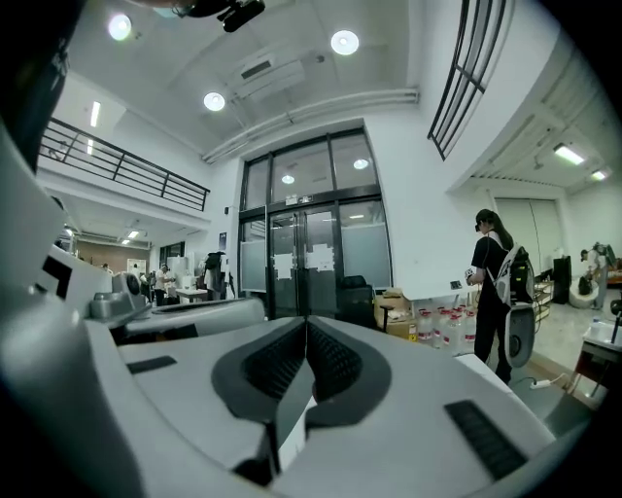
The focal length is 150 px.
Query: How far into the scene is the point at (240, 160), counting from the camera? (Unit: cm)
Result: About 381.0 cm from the camera.
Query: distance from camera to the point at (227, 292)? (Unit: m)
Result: Roughly 2.857 m from the viewpoint.
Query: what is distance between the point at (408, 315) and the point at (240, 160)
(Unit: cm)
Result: It comes to 531.8 cm.
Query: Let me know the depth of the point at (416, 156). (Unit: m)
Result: Its depth is about 2.216 m.
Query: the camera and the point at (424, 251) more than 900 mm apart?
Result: Yes.
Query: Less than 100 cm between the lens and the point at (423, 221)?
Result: No.
